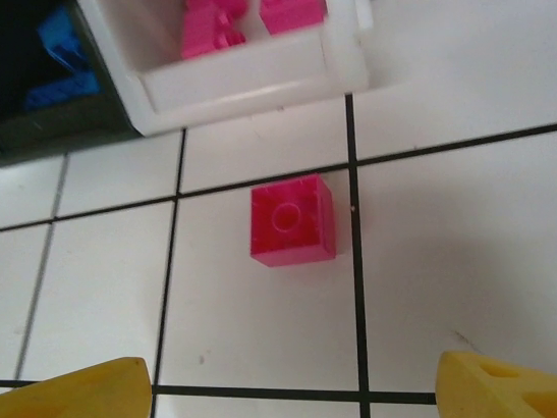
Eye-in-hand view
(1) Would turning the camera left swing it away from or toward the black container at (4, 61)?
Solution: Toward
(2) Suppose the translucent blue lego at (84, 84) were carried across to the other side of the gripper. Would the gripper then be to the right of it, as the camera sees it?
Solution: No
